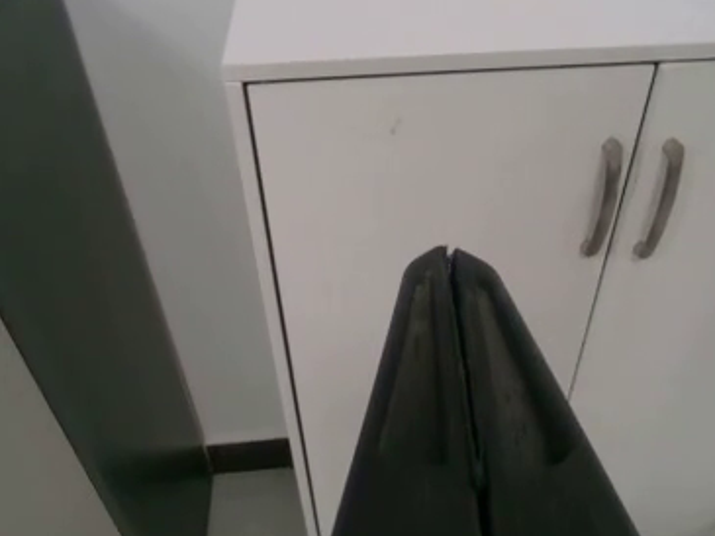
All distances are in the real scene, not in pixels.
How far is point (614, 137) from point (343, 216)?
0.545 feet

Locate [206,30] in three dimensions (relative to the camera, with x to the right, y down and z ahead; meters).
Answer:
(-0.131, -0.206, 0.584)

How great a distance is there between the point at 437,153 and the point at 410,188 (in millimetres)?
27

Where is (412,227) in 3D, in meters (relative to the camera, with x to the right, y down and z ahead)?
(0.034, -0.024, 0.404)

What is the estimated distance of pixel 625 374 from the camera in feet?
1.712

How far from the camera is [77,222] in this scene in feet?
1.817

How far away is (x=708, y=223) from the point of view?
425 mm

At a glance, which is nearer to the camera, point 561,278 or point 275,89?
point 275,89

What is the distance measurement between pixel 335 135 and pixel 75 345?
302 mm

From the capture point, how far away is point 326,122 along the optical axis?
353 millimetres

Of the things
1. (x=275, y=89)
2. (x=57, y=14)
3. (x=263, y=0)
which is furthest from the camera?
(x=57, y=14)

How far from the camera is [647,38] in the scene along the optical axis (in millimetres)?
353

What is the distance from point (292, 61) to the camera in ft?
1.094

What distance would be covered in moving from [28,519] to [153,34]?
0.438 m

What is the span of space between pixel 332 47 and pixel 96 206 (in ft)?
1.106

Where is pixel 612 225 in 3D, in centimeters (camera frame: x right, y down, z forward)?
(16.7, -2.7, 42.0)

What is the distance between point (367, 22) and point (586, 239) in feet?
0.637

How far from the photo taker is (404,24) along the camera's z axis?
37.9 cm

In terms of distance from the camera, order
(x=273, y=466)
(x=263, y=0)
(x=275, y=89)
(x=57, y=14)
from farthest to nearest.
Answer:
(x=273, y=466) > (x=57, y=14) > (x=263, y=0) > (x=275, y=89)

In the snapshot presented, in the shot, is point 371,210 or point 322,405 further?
point 322,405

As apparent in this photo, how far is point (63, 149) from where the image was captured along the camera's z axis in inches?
21.26

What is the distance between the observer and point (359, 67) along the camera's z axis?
1.107ft

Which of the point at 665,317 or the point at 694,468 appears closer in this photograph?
the point at 665,317
